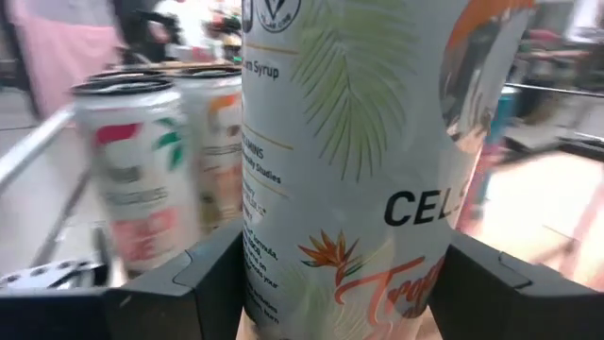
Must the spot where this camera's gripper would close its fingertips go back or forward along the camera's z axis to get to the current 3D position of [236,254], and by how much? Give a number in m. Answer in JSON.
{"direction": "back", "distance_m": 0.028}

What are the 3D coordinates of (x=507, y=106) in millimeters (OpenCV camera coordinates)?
(187, -61, 280)

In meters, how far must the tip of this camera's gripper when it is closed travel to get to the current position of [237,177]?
0.159

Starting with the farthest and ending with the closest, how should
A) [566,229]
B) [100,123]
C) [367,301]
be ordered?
[566,229] → [100,123] → [367,301]

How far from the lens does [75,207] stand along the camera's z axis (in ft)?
6.821

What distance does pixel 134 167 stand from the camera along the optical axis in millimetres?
164

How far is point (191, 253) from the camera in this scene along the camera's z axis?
7.3 centimetres

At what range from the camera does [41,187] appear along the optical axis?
7.701 feet

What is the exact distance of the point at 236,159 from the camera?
0.247 meters

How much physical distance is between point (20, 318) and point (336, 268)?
0.048 metres

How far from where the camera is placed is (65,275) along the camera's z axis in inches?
11.24

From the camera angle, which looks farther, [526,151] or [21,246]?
[21,246]

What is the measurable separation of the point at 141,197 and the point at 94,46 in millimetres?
4385

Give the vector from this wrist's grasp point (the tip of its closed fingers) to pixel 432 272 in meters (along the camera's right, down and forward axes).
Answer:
(0.020, 0.004, -0.039)

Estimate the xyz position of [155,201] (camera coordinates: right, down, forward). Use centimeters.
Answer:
(-8.6, 1.7, 17.5)

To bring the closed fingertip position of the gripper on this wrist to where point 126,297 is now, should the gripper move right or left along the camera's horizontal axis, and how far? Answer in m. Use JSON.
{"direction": "left", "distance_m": 0.033}

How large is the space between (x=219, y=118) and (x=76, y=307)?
0.206m

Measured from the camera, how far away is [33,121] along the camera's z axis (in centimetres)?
373.9

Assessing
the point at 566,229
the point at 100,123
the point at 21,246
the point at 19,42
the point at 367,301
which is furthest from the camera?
the point at 19,42

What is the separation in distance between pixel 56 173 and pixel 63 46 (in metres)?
1.777

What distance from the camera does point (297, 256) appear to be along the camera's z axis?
63mm

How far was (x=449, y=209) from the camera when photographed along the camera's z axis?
61 millimetres

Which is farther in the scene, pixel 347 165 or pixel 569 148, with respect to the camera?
pixel 569 148

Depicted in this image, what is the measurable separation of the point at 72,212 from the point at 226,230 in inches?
97.26

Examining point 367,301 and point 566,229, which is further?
point 566,229

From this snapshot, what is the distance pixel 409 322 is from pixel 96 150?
0.168 meters

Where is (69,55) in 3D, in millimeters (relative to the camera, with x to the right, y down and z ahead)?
(-2712, -1353, 3485)
